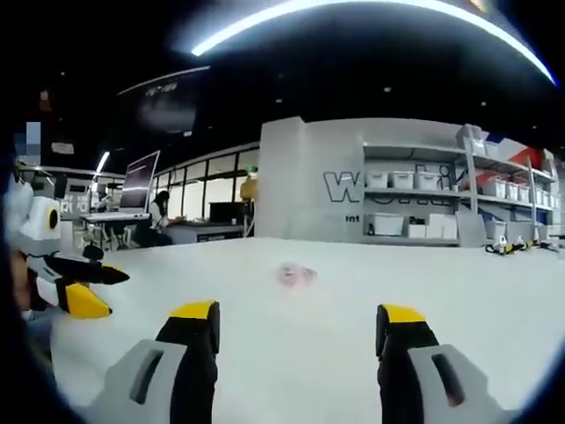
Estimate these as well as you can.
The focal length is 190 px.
farthest of the spot at pixel (x=435, y=215) and the spot at pixel (x=254, y=147) = The spot at pixel (x=254, y=147).
sensor-to-spot at pixel (x=367, y=229) distance = 2.39m.
the spot at pixel (x=251, y=75) vs the spot at pixel (x=357, y=247) nearer camera = The spot at pixel (x=357, y=247).
the spot at pixel (x=237, y=275) range from camera = 0.40m.
depth to the spot at pixel (x=416, y=195) = 2.22m.
point-to-point distance the spot at pixel (x=357, y=247)–the spot at pixel (x=254, y=147) = 3.67m.
